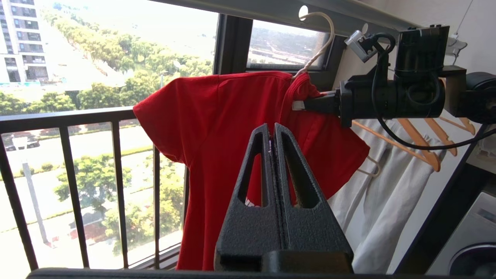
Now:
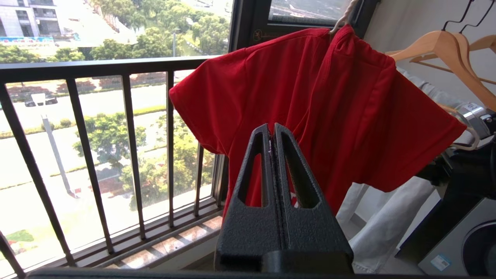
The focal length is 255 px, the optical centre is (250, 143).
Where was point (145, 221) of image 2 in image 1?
[130, 265]
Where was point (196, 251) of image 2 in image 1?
out of view
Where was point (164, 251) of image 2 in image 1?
out of view
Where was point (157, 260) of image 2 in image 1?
out of view
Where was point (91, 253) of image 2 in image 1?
out of view
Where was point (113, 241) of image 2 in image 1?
out of view
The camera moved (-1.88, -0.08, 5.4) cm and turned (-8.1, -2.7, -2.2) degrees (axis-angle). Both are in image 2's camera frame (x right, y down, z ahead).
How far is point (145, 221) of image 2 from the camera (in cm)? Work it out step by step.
Match in image 1: (130, 265)
Lens distortion: small
Without the rotation = (130, 265) rotated by (8.1, 2.7, 2.2) degrees = (147, 217)
Disparity in y = 217 - 221 = -4 px, too small to triangulate
Depth ~ 119.6 cm
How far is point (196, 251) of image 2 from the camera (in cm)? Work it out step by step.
Match in image 1: out of view, so can't triangulate
Depth ~ 128.9 cm
